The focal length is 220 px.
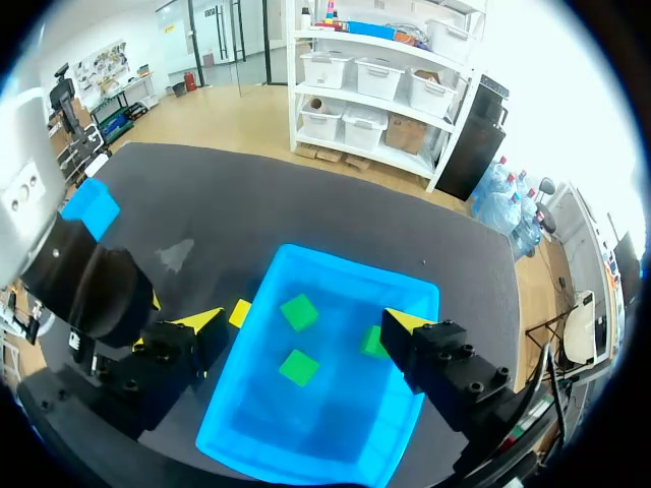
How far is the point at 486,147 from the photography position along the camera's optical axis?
965 millimetres

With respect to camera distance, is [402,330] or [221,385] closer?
[402,330]

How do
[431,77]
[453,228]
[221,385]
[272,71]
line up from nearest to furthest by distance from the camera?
[221,385], [453,228], [431,77], [272,71]

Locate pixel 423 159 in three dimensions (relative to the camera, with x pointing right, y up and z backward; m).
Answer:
(0.818, 0.574, -1.360)

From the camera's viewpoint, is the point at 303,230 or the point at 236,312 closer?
the point at 236,312

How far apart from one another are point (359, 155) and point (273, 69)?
237.8 centimetres

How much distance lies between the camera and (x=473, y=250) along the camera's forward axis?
295 millimetres

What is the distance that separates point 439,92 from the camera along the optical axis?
85.2 cm

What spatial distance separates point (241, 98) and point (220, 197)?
9.415 ft

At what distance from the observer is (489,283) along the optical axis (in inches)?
10.20

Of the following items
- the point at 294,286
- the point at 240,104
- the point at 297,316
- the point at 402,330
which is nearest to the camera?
the point at 402,330

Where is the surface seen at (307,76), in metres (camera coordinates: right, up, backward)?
(-0.030, 1.024, -1.095)

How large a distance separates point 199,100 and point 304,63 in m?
2.52

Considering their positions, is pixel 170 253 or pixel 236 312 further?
pixel 170 253

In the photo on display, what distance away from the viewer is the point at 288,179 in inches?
14.67

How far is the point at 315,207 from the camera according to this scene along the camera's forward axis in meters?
0.34

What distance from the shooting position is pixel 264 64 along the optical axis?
7.852ft

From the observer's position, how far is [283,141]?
1.70m

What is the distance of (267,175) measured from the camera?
0.38 m

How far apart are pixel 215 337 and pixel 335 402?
0.17 meters

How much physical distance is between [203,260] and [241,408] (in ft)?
0.67

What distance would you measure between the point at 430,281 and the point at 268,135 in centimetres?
187.3

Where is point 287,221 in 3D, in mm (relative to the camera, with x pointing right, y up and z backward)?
(-38, 24, -321)
